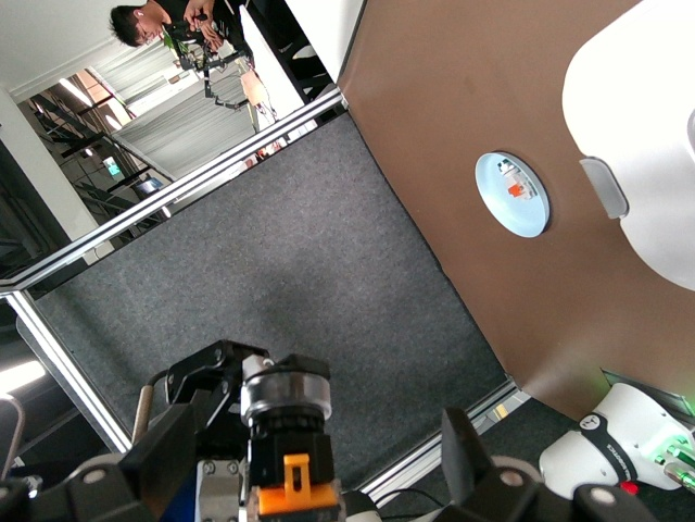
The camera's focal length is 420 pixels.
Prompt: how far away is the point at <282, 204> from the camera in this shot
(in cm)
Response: 141 centimetres.

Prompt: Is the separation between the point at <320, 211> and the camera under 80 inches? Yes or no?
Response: Yes.

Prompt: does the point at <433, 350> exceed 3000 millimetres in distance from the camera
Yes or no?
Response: No.

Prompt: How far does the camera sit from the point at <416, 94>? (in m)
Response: 0.93 metres.

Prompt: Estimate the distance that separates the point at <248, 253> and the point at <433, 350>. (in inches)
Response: 29 inches.

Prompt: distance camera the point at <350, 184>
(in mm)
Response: 1435 millimetres.

